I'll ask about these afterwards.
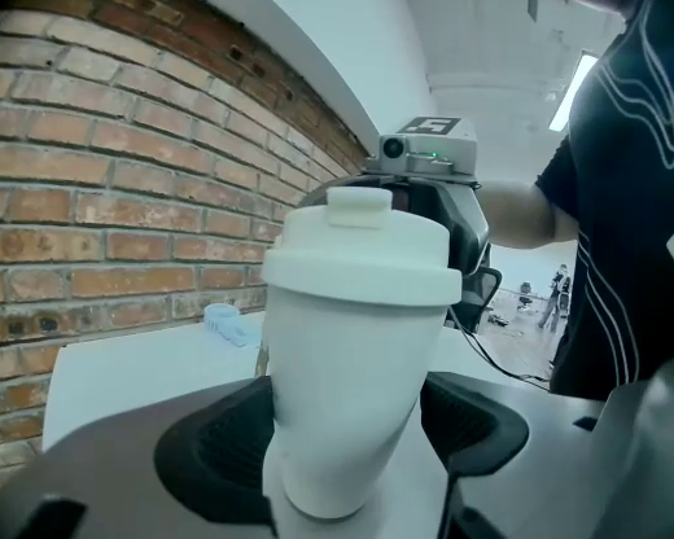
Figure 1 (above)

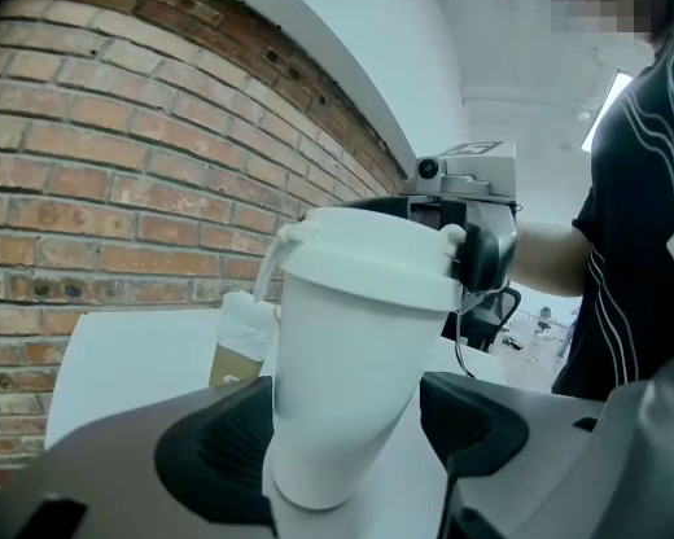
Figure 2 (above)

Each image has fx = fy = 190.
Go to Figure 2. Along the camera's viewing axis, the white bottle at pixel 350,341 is 0.054 m out.
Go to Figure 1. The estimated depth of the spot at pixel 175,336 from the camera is 0.292 m.
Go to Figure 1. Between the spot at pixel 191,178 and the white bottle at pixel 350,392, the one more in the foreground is the white bottle at pixel 350,392.
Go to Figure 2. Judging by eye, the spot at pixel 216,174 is 0.346 m from the camera.
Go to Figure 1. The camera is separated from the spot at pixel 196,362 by 0.240 m.
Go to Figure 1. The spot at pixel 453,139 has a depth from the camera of 0.133 m.
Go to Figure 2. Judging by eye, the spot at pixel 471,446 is 0.042 m from the camera.
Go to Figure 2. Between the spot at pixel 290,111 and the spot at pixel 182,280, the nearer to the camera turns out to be the spot at pixel 182,280.
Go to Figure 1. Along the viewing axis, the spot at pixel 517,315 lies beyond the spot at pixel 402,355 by 2.995 m.
